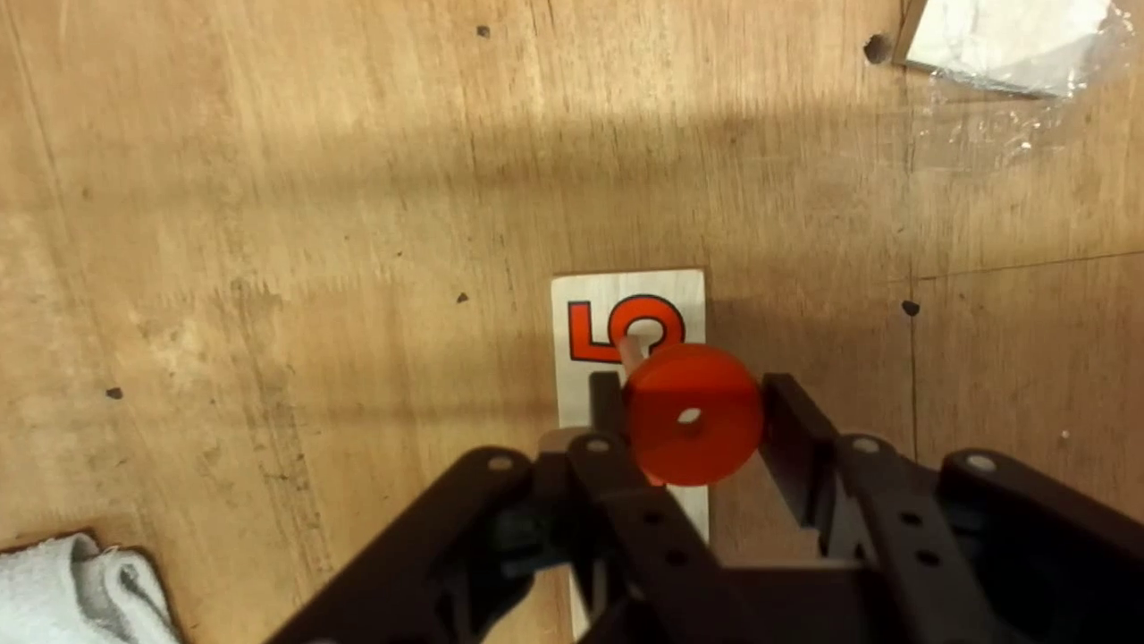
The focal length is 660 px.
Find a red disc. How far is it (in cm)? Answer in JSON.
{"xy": [716, 433], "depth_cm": 15.9}
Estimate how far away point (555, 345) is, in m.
0.243
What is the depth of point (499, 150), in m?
0.230
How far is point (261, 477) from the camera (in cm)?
26.1
